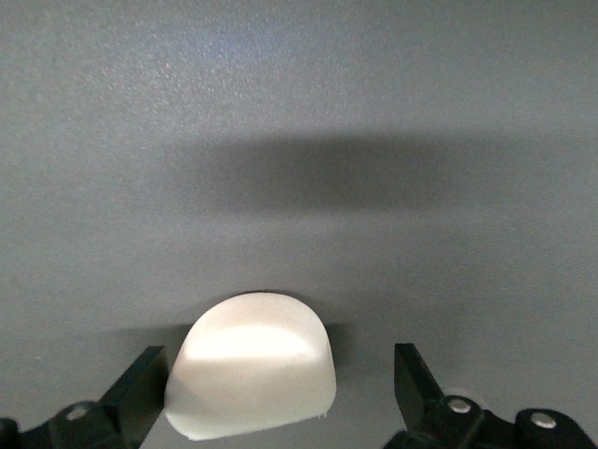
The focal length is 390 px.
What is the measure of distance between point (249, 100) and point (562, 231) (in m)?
0.14

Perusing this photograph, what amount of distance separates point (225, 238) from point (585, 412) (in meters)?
0.19

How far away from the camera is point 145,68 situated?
14.0 cm

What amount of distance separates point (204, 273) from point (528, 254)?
0.451 ft

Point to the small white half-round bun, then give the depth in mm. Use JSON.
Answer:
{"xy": [251, 367], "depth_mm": 136}

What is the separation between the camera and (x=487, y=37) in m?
0.14

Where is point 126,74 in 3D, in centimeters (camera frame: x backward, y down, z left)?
(-14.0, -5.4, 6.2)

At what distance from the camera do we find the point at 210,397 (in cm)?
13.6

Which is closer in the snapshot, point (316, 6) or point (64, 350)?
point (316, 6)

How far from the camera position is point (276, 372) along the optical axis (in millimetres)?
137

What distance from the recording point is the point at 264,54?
14.0 centimetres

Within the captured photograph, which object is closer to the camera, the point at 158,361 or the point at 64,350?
the point at 158,361

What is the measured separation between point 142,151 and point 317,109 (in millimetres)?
68

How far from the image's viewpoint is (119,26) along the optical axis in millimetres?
136

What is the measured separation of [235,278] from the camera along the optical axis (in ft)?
0.53

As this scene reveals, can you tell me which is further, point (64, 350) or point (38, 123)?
point (64, 350)

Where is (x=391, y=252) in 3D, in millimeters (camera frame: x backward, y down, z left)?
(-161, 12, -39)

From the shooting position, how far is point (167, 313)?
0.16 metres
